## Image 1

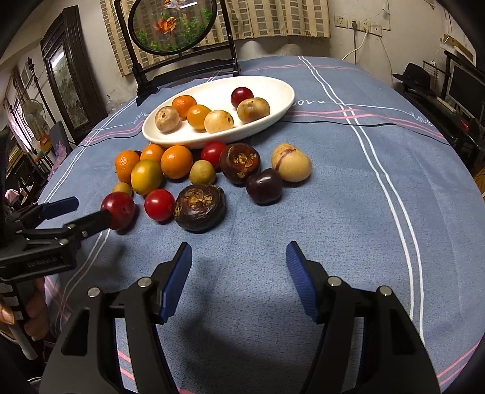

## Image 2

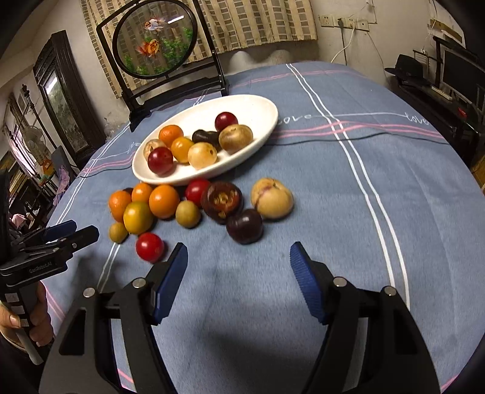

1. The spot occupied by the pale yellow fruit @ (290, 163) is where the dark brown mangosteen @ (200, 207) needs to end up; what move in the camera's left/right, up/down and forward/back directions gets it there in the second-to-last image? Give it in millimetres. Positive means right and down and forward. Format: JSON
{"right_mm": 75, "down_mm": -37, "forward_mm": 7}
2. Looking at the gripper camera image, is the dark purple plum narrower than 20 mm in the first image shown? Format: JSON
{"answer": false}
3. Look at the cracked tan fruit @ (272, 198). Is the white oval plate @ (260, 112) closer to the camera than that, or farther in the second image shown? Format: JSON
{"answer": "farther"}
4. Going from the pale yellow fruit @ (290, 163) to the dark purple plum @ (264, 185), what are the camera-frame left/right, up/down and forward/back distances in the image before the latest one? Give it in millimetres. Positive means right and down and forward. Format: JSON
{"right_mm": -24, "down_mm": 20, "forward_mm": -2}
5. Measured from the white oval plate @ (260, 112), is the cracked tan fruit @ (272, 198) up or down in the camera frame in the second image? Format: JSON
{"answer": "down"}
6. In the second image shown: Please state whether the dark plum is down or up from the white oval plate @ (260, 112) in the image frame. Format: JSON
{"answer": "down"}
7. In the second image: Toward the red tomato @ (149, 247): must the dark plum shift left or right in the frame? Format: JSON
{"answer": "left"}
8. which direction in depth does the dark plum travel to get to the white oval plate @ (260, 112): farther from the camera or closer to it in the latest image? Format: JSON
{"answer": "farther"}
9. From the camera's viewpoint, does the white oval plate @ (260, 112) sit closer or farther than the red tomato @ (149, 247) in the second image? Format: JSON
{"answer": "farther"}
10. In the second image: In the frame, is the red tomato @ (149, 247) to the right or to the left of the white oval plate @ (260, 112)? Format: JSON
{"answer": "left"}
